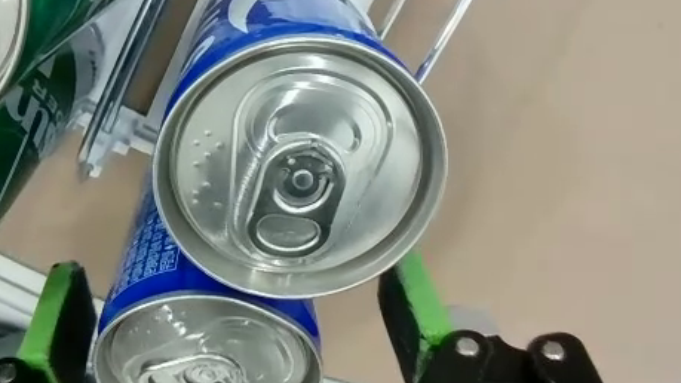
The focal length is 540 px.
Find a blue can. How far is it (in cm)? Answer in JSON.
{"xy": [300, 153], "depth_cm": 8.9}
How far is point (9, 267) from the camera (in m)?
0.44
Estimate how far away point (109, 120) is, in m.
0.22
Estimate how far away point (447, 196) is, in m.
0.26
